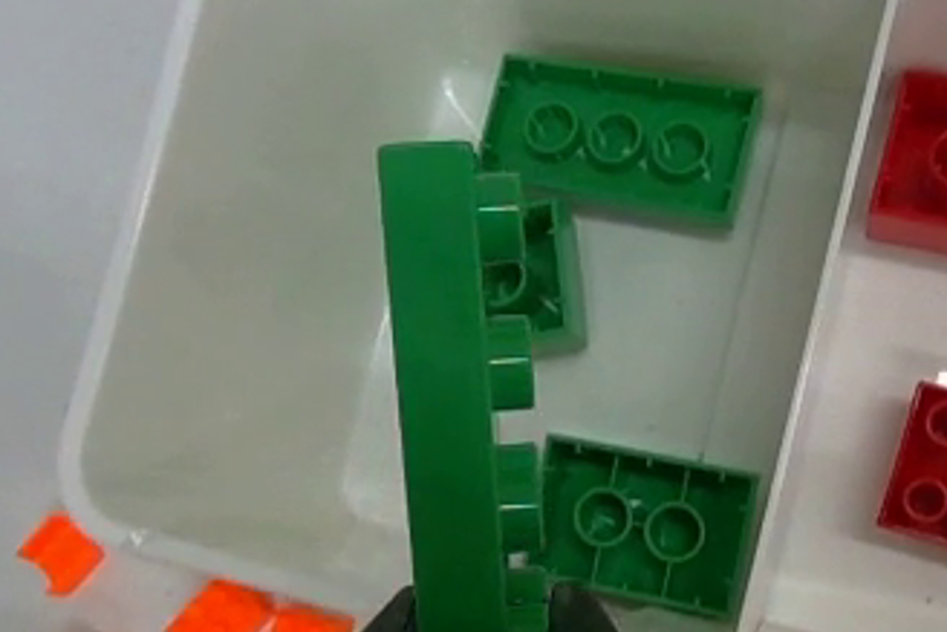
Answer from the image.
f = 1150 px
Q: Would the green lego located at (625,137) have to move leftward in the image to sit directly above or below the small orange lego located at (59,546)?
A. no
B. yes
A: B
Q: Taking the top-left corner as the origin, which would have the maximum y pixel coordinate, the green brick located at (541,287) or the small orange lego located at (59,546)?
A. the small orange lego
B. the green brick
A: A
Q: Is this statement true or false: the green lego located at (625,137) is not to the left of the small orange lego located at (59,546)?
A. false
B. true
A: B
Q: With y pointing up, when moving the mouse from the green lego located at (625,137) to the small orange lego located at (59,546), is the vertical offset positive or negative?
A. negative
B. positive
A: A
